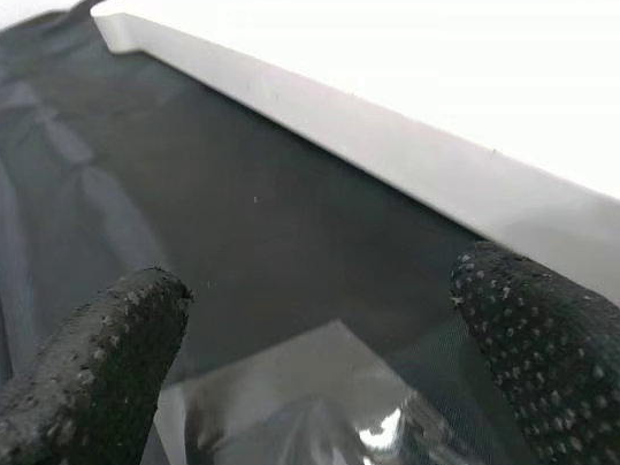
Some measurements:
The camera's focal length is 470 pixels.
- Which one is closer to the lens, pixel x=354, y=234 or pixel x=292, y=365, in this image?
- pixel x=292, y=365
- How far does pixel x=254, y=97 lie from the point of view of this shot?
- 0.236 m
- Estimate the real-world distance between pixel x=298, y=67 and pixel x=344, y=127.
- 0.038 m
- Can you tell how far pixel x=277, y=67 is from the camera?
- 0.207 m
